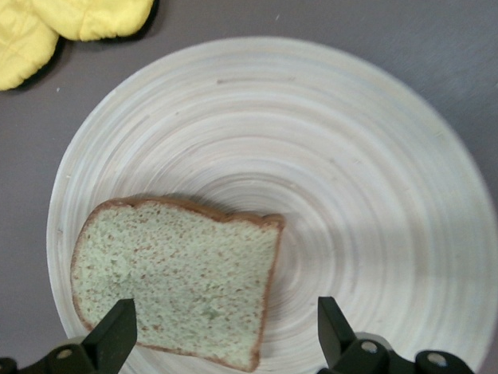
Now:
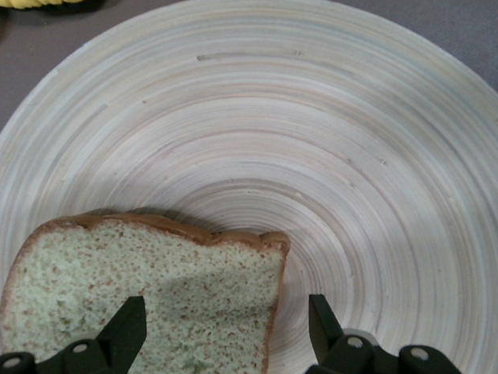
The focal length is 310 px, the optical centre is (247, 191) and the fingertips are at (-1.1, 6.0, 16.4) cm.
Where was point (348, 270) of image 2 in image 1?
[331, 246]
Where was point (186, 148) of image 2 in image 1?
[207, 148]
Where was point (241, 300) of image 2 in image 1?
[247, 265]
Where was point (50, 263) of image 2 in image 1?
[107, 232]
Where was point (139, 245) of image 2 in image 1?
[172, 220]
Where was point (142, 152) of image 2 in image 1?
[174, 151]
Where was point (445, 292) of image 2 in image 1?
[404, 263]
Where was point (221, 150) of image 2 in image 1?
[234, 150]
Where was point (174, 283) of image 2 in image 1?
[196, 250]
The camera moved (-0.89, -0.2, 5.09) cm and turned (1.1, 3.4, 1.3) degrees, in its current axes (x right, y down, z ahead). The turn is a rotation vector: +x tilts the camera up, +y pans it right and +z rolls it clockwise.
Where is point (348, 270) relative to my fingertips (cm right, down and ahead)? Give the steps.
In image 1: (331, 246)
Lens distortion: small
Corrected for the turn = (331, 246) rotated by (-1.1, -3.4, -1.3) degrees = (313, 250)
Parallax in x = 313 - 348 = -35 px
Pixels from centre = 313 - 247 = 66 px
Depth = (focal length * move right - pixels from centre * move ahead) / parallax = (310 * (-0.89) - 66 * 5.09) / (-35) = (-275.9 - 335.94) / (-35) = -611.84 / (-35) = 17.5 cm
Right of the camera = (x - centre x) * depth / focal length = (348 - 247) * 17.5 / 310 = 5.7 cm
Down from the camera = (y - centre y) * depth / focal length = (270 - 191) * 17.5 / 310 = 4.5 cm
From the fingertips = (right, down, depth) - fingertips = (5.7, 4.5, 17.5) - (-1.1, 6.0, 16.4) = (6.8, -1.5, 1.1) cm
Is that point where the fingertips would close? no
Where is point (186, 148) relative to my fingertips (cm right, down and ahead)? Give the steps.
In image 1: (207, 148)
Lens distortion: small
Corrected for the turn = (207, 148) rotated by (-1.1, -3.4, -1.3) degrees = (187, 155)
Parallax in y = 155 - 148 = 7 px, too small to triangulate
Estimated depth ~ 16.7 cm
Right of the camera = (x - centre x) * depth / focal length = (186 - 247) * 16.7 / 310 = -3.3 cm
Down from the camera = (y - centre y) * depth / focal length = (148 - 191) * 16.7 / 310 = -2.3 cm
From the fingertips = (right, down, depth) - fingertips = (-3.3, -2.3, 16.7) - (-1.1, 6.0, 16.4) = (-2.2, -8.3, 0.3) cm
Is that point where the fingertips would close? no
